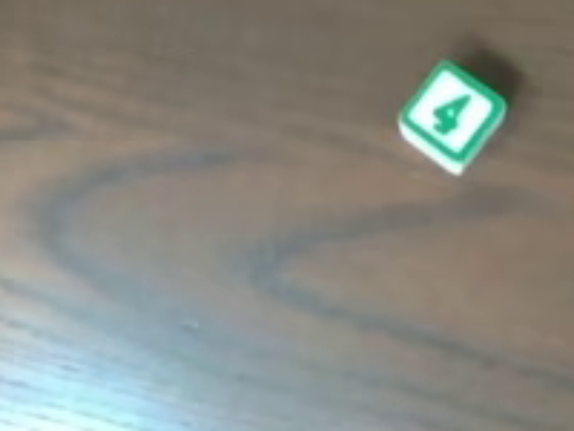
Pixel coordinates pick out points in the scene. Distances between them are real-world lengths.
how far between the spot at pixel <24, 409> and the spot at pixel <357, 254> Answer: 156 mm.
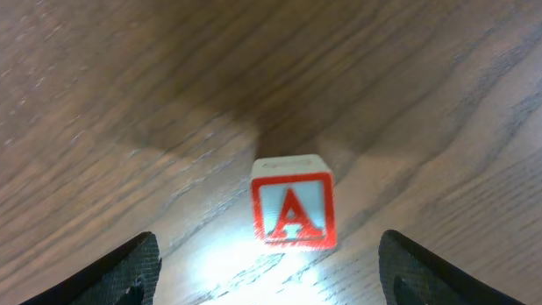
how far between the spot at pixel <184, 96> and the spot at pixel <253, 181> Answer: 53 mm.
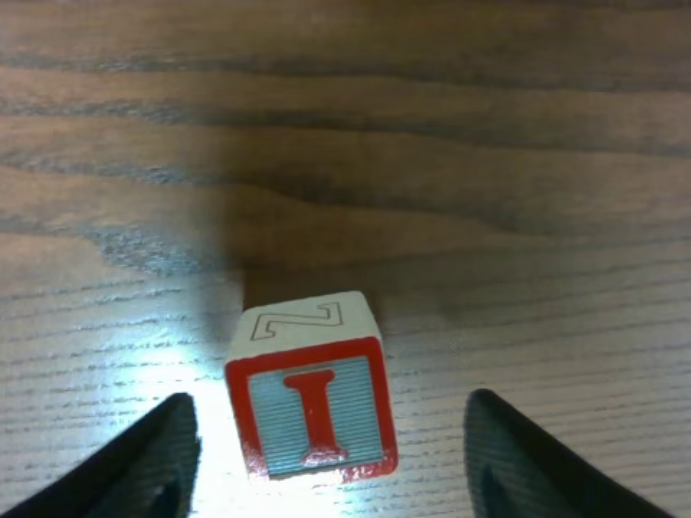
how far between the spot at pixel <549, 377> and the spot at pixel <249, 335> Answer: 80 mm.
